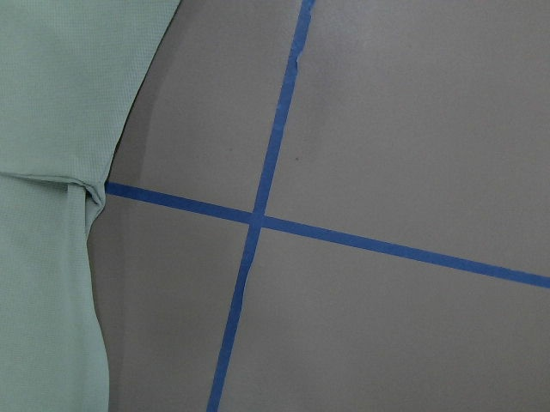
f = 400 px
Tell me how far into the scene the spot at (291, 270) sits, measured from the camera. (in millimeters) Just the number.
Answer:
337
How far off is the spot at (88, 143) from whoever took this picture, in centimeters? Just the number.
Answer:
31.1
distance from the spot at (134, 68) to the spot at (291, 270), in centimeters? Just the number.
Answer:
20.7
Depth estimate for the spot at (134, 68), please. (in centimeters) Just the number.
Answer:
31.1
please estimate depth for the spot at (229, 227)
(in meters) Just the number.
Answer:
0.329
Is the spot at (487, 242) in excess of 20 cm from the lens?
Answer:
Yes.
